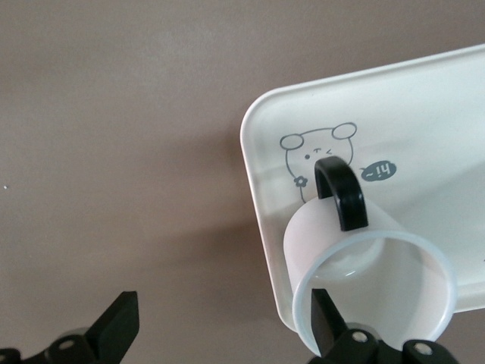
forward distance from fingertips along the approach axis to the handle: 0.4 inches
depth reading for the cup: 8.9 inches
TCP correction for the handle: right by 2.5 inches and up by 2.6 inches
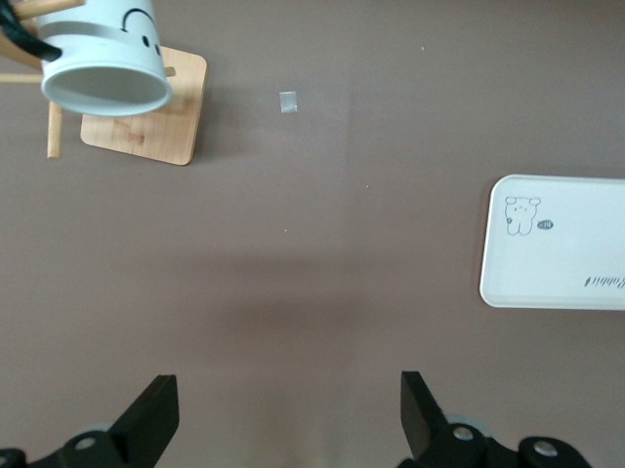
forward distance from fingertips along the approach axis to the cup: 4.7 inches
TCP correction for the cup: left by 5.9 inches and up by 7.5 inches
